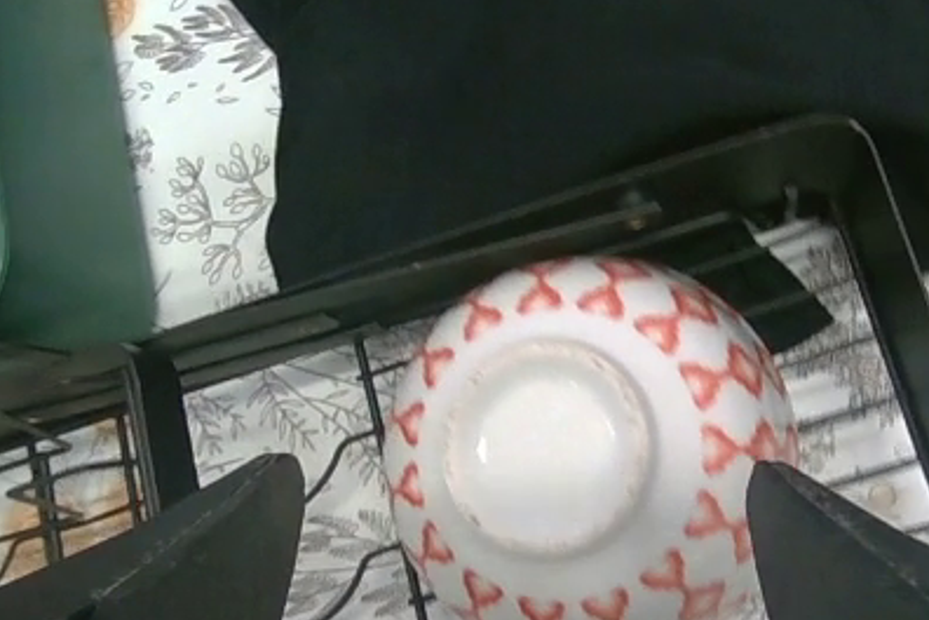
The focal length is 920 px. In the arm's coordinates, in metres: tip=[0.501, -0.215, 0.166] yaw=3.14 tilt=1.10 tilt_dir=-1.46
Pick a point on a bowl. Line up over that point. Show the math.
Bowl: at (587, 409)
Spot straight below the gripper: (582, 504)
Error right in the picture ~ 0.002 m
Error up in the picture ~ 0.022 m
Picture right, in the arm's axes = (cos(yaw), sin(yaw)) = (cos(3.14), sin(3.14)) = (-1.000, 0.002)
Picture up, in the arm's axes = (-sin(yaw), cos(yaw)) = (-0.002, -1.000)
Move = error right * picture right + error up * picture up = 0.002 * (-1.000, 0.002) + 0.022 * (-0.002, -1.000) = (-0.002, -0.022) m
New position = tip + move = (0.501, -0.215) + (-0.002, -0.022) = (0.499, -0.237) m
Distance to move = sqrt((-0.002)**2 + (-0.022)**2) = 0.022 m
Already lined up (within 0.02 m)? 0.022 >= 0.02, so no
